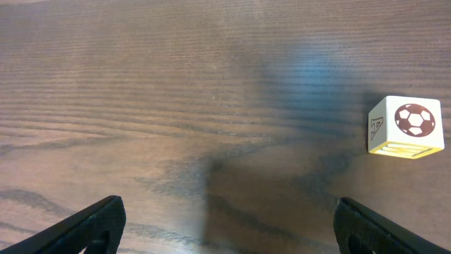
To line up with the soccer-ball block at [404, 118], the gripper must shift right.
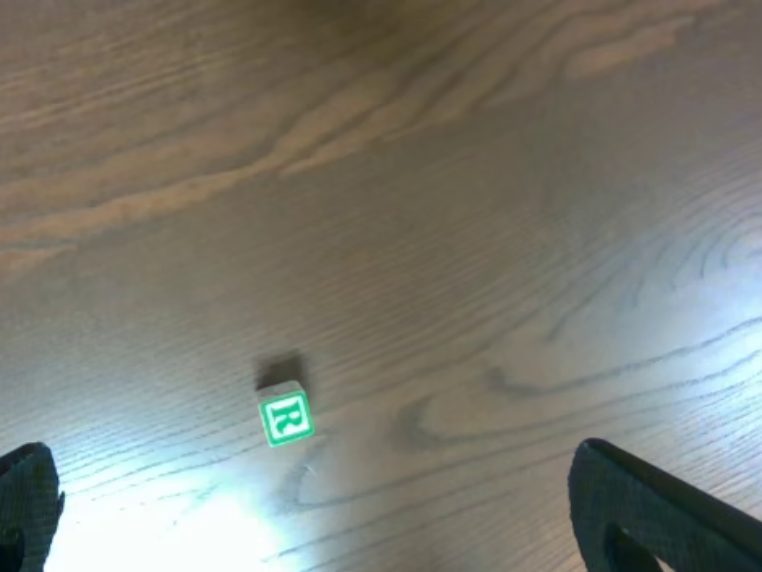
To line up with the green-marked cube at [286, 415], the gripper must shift left.
